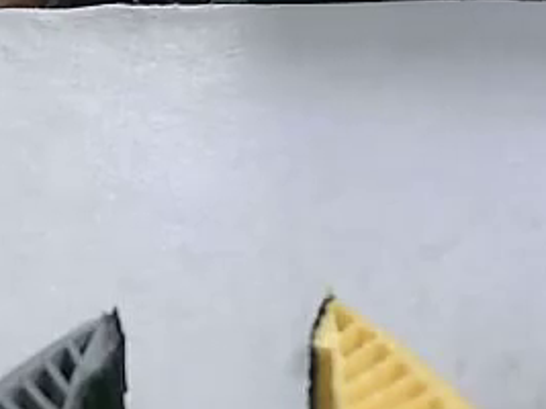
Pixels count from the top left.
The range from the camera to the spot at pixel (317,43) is 0.426 m.
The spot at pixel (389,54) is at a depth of 0.415 m.
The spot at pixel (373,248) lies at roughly 0.322 m from the camera.
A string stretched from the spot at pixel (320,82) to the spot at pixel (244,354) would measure 0.153 m.
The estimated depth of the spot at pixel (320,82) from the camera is 0.401 m.
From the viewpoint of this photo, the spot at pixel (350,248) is 0.322 m away.
